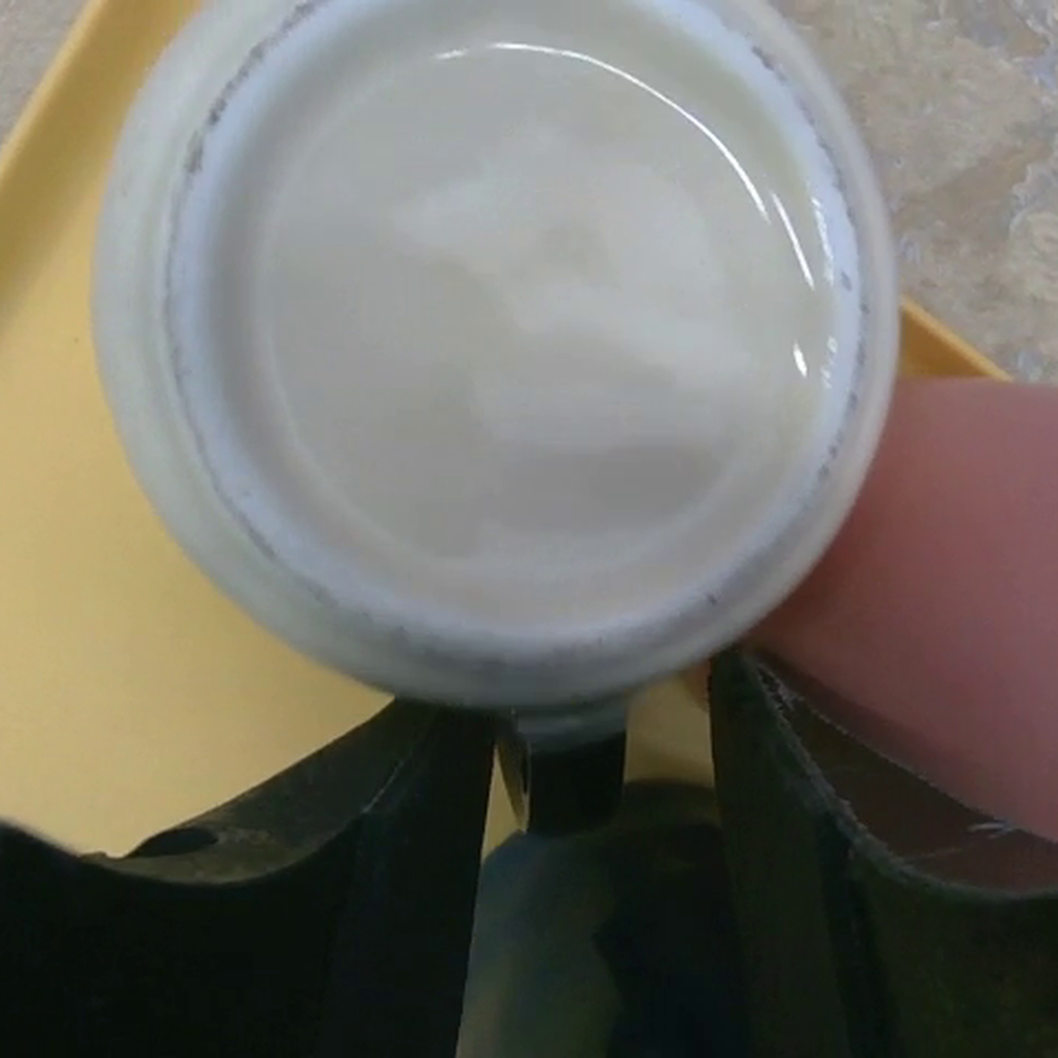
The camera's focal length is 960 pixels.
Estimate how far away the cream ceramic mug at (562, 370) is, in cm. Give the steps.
Actual span: about 7.6 cm
Endpoints: (102, 370), (895, 370)
Span in the image = 895 - 102 = 793 px
Depth = focal length * actual span / span in the image = 960 * 7.6 / 793 = 9.2 cm
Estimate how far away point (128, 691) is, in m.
0.170
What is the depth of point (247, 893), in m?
0.048
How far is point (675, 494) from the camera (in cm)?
9.7
